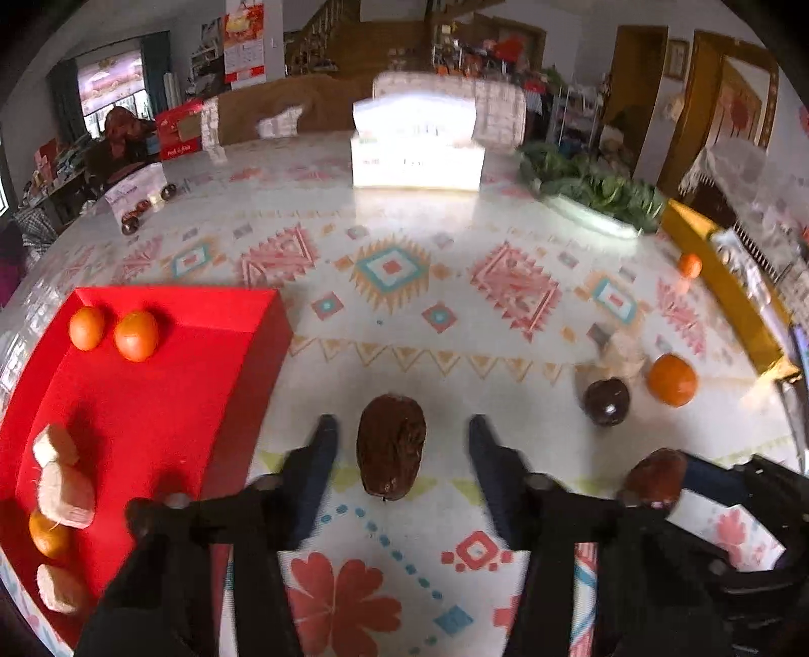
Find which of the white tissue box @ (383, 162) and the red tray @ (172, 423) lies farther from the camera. The white tissue box.
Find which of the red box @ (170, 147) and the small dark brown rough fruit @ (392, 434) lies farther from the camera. The red box.
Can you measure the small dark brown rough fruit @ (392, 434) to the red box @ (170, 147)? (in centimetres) 292.3 centimetres.
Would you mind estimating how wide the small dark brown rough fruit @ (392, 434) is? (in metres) 0.026 metres.
